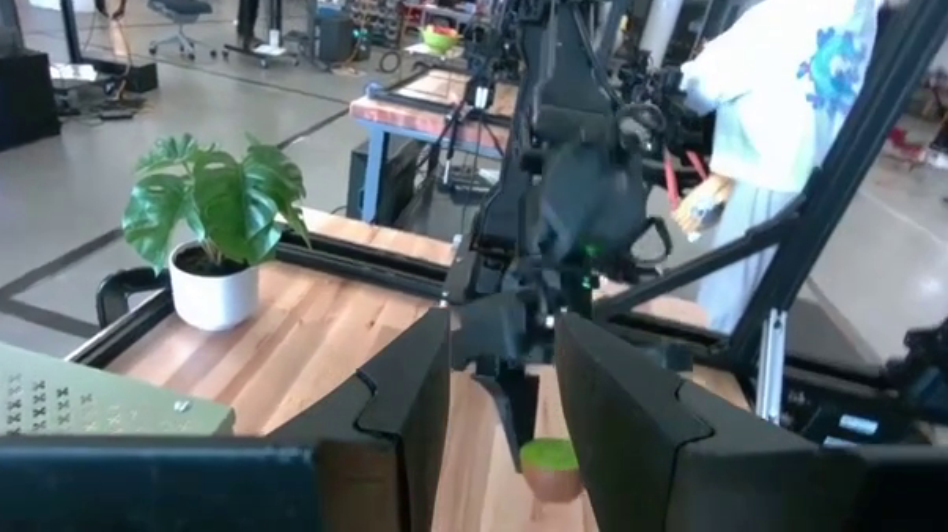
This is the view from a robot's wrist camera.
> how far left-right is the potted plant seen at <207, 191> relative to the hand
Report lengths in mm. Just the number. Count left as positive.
245
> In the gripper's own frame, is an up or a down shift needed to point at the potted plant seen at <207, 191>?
down
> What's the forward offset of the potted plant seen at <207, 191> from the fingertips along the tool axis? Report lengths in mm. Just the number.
369
